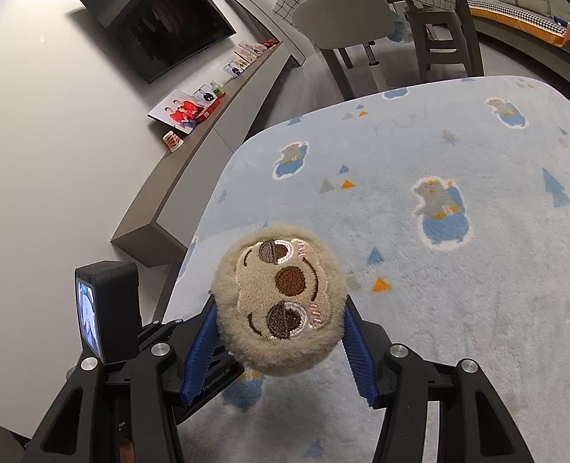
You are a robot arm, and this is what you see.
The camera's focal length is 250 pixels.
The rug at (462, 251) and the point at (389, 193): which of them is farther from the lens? point at (389, 193)
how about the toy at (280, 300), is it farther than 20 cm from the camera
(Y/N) N.
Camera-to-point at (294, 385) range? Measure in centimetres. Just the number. 17.7
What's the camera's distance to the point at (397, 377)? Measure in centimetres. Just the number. 6.5
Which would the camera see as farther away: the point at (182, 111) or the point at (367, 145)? point at (182, 111)
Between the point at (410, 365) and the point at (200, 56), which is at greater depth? point at (200, 56)
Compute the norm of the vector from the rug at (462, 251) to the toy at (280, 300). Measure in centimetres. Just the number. 16.8
